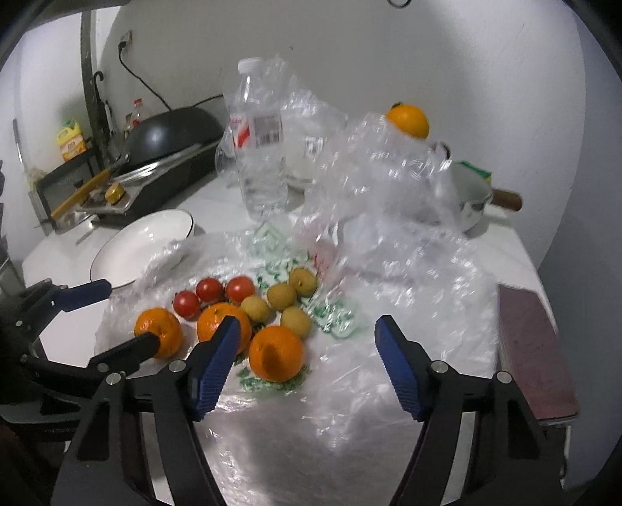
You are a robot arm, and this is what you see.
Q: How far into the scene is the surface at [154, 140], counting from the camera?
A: roughly 41.2 cm
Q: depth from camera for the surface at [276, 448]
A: roughly 11.8 cm
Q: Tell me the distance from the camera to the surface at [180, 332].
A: roughly 17.7 cm
